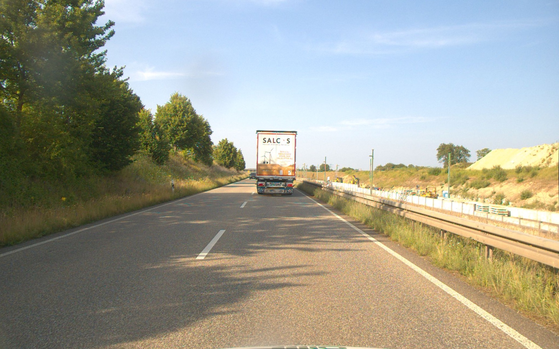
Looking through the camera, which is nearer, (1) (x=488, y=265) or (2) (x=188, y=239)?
(1) (x=488, y=265)

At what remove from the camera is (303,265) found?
783 centimetres

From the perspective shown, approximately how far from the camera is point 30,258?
8.23 m

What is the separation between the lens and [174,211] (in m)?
18.4

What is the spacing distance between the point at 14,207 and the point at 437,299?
12528mm

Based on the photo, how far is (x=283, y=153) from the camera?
1158 inches

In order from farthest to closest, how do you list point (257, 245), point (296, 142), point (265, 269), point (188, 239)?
point (296, 142) → point (188, 239) → point (257, 245) → point (265, 269)

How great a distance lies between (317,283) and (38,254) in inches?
216

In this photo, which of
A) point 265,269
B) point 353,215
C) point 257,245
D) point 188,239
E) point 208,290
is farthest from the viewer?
point 353,215

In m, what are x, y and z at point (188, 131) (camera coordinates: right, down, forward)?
(-11.97, -4.86, 58.66)

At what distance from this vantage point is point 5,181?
54.7ft

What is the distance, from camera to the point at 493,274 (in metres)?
6.32

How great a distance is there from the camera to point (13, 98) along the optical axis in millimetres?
19723

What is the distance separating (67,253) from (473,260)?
727 centimetres

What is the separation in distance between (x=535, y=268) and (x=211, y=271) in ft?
15.0

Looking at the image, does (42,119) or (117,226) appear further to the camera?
(42,119)

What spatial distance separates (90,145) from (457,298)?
82.4ft

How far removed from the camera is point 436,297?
5.83 metres

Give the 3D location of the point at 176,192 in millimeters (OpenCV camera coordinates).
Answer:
(-6373, 1152, 27908)

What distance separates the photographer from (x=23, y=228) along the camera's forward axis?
10.6m

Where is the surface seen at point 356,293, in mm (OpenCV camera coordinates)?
(913, 1470, 5940)

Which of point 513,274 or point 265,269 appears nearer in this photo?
point 513,274

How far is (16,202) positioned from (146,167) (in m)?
21.5
